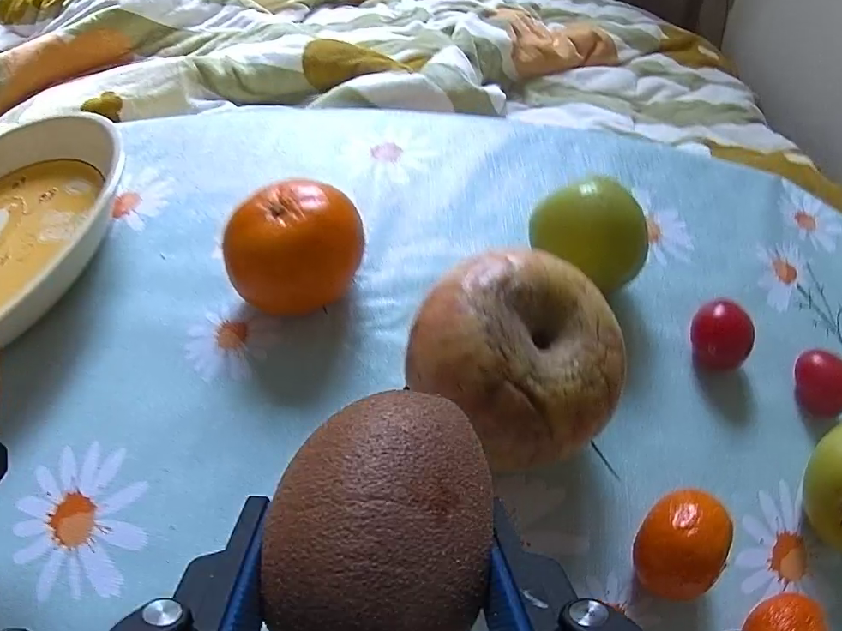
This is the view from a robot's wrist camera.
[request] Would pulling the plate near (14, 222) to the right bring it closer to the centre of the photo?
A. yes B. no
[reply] A. yes
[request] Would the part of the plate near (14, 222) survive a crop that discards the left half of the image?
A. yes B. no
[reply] B. no
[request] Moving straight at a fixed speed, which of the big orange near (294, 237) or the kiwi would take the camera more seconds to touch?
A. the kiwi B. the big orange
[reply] B. the big orange
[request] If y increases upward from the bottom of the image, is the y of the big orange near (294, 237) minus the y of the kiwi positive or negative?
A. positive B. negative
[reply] A. positive
